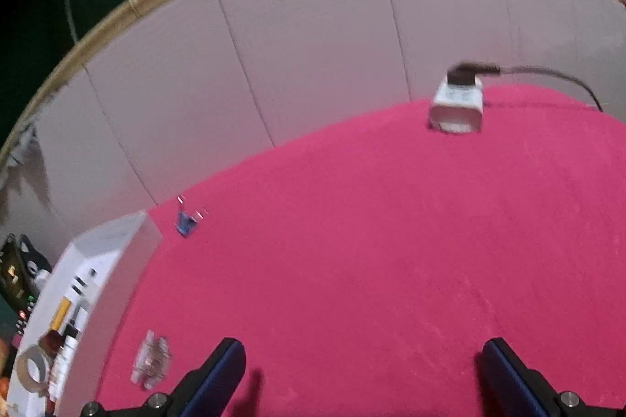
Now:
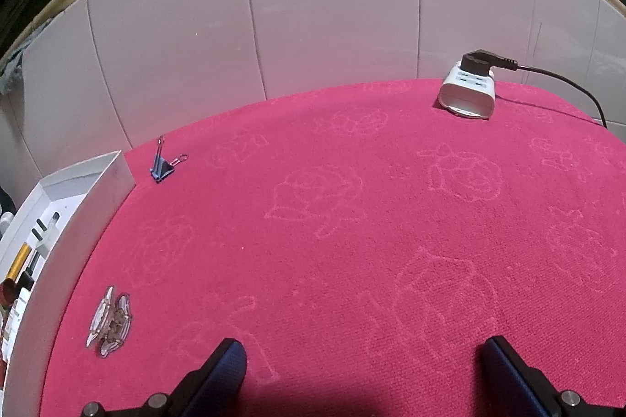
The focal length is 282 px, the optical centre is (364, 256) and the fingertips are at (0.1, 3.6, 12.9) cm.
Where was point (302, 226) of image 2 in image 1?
[310, 261]
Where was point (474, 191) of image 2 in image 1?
[467, 206]
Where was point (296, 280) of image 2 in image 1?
[307, 310]
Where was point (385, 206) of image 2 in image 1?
[383, 233]
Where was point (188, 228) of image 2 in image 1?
[213, 273]
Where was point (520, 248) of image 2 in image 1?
[514, 255]
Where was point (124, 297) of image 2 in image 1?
[163, 339]
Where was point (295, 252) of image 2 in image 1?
[305, 285]
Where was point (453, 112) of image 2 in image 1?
[443, 131]
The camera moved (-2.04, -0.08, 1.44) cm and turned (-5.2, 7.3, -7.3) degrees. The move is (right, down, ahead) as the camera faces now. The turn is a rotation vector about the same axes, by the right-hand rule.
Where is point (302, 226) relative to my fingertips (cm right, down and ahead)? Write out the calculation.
Same point in image 1: (310, 261)
Lens distortion: small
Corrected for the turn = (310, 261) rotated by (5.2, -7.3, 7.3) degrees = (273, 226)
Disparity in x = 273 - 302 = -29 px
Pixels from centre = 273 - 364 = -91 px
Depth = (focal length * move right - pixels from centre * move ahead) / disparity = (282 * (-2.04) - (-91) * 1.44) / (-29) = (-575.28 - (-131.04)) / (-29) = -444.24 / (-29) = 15.3 cm
Right of the camera = (x - centre x) * depth / focal length = (302 - 364) * 15.3 / 282 = -3.4 cm
Down from the camera = (y - centre y) * depth / focal length = (226 - 256) * 15.3 / 282 = -1.6 cm
From the fingertips = (right, down, depth) - fingertips = (-3.4, -1.6, 15.3) - (0.1, 3.6, 12.9) = (-3.5, -5.2, 2.4) cm
Between the fingers? no
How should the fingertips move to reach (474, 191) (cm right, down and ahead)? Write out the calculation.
Same point in image 1: (467, 206)
Lens distortion: small
Corrected for the turn = (467, 206) rotated by (5.2, -7.3, 7.3) degrees = (436, 193)
Disparity in x = 436 - 474 = -38 px
Pixels from centre = 436 - 364 = 72 px
Depth = (focal length * move right - pixels from centre * move ahead) / disparity = (282 * (-2.04) - 72 * 1.44) / (-38) = (-575.28 - 103.68) / (-38) = -678.96 / (-38) = 17.9 cm
Right of the camera ≈ 7.6 cm
Down from the camera ≈ -4.5 cm
From the fingertips = (right, down, depth) - fingertips = (7.6, -4.5, 17.9) - (0.1, 3.6, 12.9) = (7.5, -8.1, 5.0) cm
Between the fingers? no
